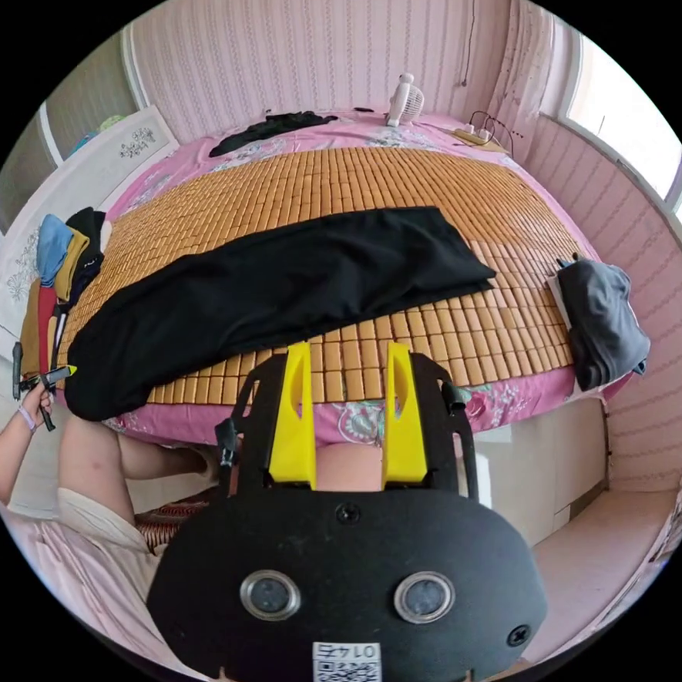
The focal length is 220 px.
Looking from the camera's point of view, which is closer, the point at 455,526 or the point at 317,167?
the point at 455,526

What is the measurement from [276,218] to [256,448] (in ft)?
1.581

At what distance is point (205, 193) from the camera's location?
1.726ft

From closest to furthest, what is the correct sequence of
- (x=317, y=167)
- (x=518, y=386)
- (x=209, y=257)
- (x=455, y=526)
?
1. (x=455, y=526)
2. (x=518, y=386)
3. (x=209, y=257)
4. (x=317, y=167)

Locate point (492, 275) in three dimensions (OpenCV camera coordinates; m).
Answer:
(0.268, -0.117, 0.316)

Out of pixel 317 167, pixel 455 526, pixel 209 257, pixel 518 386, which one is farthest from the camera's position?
pixel 317 167

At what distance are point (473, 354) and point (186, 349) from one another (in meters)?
0.419

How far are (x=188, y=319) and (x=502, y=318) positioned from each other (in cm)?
49.7

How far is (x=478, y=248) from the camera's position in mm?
350

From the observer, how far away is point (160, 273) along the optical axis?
1.130ft

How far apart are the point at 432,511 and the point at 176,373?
36.2 centimetres

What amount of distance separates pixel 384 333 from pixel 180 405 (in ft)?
1.051

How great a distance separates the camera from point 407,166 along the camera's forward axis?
1.652ft

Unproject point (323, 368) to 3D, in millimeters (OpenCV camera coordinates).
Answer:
(-23, 35, 276)

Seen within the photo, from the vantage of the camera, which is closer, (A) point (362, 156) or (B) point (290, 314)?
(B) point (290, 314)

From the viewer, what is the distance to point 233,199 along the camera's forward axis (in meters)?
0.479

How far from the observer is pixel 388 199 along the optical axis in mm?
425

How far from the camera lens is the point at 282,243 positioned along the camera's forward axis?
0.357 m

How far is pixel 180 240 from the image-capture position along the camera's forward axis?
1.408 ft

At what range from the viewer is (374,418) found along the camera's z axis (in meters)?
0.256

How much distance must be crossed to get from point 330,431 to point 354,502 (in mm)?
227

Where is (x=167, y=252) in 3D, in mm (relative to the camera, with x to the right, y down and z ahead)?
(-437, -222, 416)

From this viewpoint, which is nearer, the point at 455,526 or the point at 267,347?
the point at 455,526
